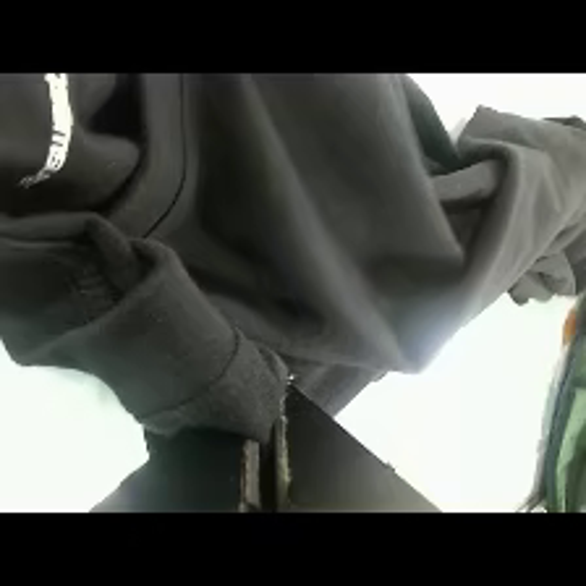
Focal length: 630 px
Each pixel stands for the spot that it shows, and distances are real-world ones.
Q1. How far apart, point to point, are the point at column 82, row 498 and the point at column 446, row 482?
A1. About 0.326 m apart.

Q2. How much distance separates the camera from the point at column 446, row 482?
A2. I'd estimate 0.474 m.

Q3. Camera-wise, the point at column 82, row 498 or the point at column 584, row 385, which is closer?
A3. Going with the point at column 82, row 498.

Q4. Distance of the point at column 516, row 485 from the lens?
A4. It's roughly 0.606 m from the lens.

